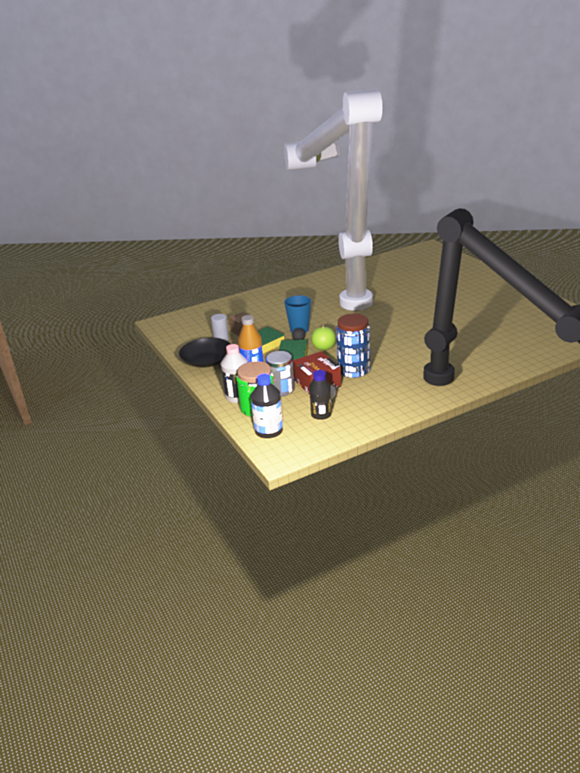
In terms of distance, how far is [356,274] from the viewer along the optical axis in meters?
2.203

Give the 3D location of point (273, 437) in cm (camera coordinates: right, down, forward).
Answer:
(-4.0, 12.0, 170.5)

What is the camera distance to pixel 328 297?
7.700ft

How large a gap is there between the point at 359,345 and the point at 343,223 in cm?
352.7

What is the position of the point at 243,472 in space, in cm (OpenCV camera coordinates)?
(-19.2, 35.7, 298.6)

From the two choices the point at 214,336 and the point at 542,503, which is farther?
the point at 542,503

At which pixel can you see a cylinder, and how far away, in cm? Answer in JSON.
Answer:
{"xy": [220, 326], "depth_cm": 209.4}

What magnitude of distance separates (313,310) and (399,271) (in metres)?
0.405

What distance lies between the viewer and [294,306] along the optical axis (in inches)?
84.91

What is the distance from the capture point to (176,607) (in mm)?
2403

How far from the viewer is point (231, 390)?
5.999 ft

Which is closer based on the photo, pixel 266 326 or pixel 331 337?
pixel 331 337

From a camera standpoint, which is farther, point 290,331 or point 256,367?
point 290,331

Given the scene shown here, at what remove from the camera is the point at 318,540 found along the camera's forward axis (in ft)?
8.622

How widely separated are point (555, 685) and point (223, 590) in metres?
1.071

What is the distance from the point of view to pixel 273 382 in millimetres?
1765

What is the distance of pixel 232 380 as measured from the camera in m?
1.811

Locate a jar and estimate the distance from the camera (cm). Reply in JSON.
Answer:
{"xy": [353, 345], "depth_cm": 185.4}

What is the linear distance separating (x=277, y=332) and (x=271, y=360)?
11.43 inches
